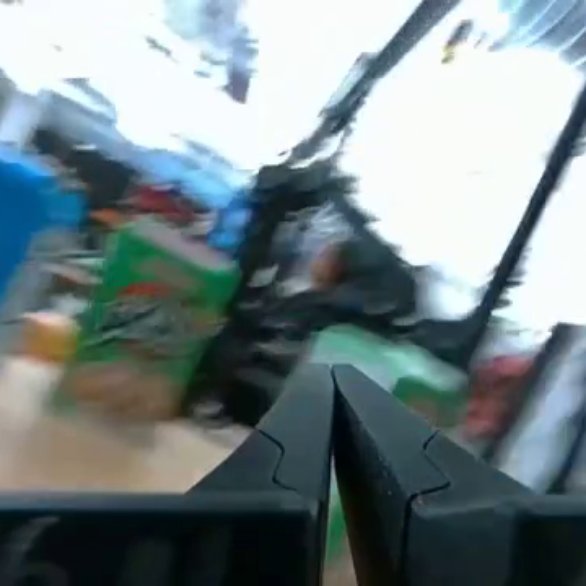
[request] Can the hand, opened 3 centimeters, get around the green box located at (152,318)?
[reply] nope
[request] Report the depth value at the green box located at (152,318).
[reply] About 31.3 centimeters.
[request] What would a ruler say the green box located at (152,318) is, lengthwise?
[reply] That's around 11.7 centimeters.
